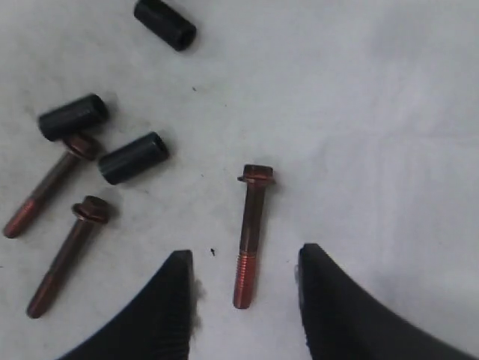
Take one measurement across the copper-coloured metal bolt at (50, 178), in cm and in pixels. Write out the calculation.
Physical size ~ 6.6 cm
Opposite edges: (5, 226), (90, 137)
Apparent size = sqrt((90 - 5)**2 + (226 - 137)**2) = 123 px
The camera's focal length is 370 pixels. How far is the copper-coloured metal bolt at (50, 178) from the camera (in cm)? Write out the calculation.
Depth = focal length * physical size / apparent size = 370 * 6.6 / 123 = 19.9 cm
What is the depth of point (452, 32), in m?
0.186
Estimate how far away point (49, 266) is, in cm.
19.9
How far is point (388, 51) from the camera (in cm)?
19.0
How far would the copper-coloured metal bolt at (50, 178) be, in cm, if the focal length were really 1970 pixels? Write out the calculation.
Depth = focal length * physical size / apparent size = 1970 * 6.6 / 123 = 105.7 cm
